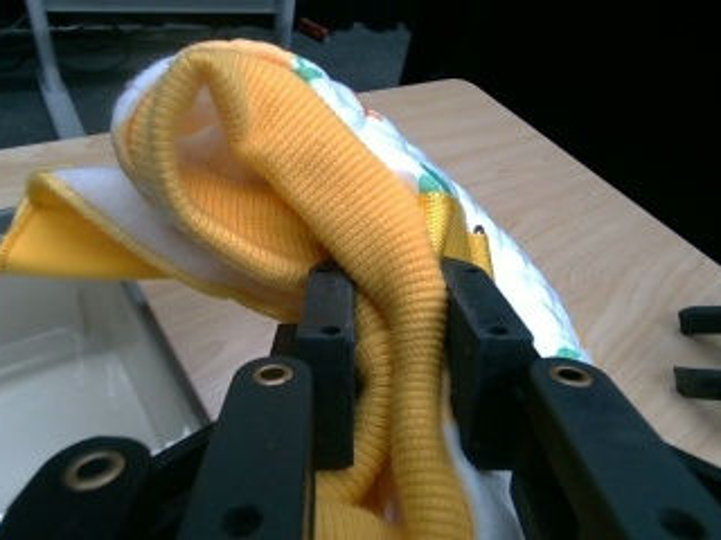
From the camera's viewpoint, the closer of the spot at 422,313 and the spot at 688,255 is the spot at 422,313.
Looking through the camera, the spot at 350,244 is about 9.3 cm away.
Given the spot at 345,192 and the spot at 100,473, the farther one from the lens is the spot at 345,192.
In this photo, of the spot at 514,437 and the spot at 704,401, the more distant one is the spot at 704,401.
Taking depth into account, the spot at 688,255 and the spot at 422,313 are 50.5 cm apart.
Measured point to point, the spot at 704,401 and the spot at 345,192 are 38.7 cm apart.
